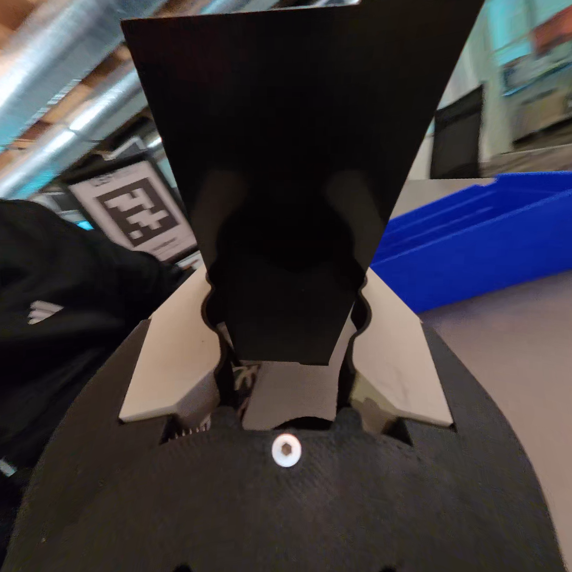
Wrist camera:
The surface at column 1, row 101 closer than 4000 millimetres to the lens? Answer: Yep.
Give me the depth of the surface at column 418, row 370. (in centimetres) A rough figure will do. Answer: 7 centimetres.
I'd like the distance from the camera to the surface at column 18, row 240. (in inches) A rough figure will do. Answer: 12 inches.
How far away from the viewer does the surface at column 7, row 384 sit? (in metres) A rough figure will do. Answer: 0.23 metres.
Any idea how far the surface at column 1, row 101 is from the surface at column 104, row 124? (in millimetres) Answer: 976 millimetres.
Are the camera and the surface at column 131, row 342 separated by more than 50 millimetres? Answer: Yep.
